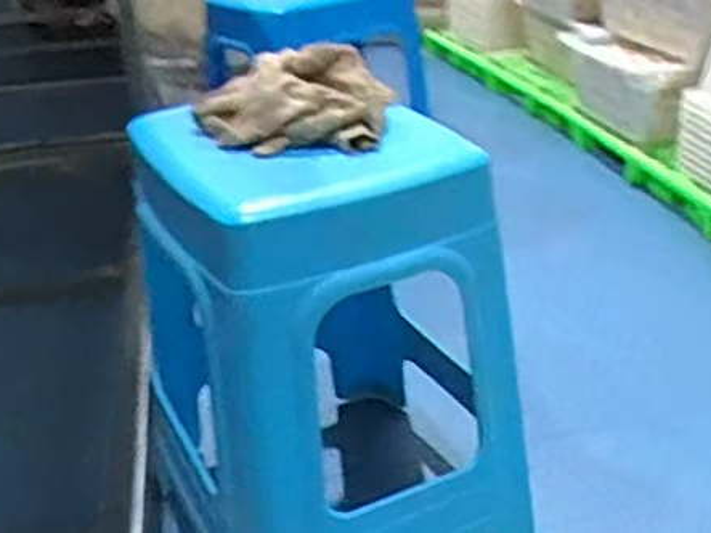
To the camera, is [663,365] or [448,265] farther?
[663,365]

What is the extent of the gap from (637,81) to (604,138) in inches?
8.39

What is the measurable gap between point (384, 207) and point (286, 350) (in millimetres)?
158

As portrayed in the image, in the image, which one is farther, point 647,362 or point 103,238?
point 103,238

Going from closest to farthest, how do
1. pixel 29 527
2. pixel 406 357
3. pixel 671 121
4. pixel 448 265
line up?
pixel 448 265 → pixel 406 357 → pixel 29 527 → pixel 671 121

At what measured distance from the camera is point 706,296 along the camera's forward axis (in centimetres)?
150.2

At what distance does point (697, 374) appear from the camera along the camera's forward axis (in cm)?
133.2

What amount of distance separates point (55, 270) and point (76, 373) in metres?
0.726

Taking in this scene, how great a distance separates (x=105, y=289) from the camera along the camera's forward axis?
1.326 metres

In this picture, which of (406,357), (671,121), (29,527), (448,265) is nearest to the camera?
(448,265)

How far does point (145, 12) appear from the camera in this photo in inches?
77.15

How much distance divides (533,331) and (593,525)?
36.4cm

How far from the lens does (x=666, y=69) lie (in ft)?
5.867

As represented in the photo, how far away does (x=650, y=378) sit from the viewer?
132.4 cm

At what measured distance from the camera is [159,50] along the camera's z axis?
2.035 m

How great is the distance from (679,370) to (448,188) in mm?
720

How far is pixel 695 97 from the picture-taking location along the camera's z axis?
167.1cm

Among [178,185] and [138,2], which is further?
[138,2]

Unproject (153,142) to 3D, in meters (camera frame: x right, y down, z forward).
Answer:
(-0.196, -0.121, 0.892)

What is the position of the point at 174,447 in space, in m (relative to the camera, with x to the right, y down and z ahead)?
(-0.192, 0.191, 0.972)

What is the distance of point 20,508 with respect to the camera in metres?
1.500

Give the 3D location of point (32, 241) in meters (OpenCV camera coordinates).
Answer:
(-0.700, -0.054, 2.000)

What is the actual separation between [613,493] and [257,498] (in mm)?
476
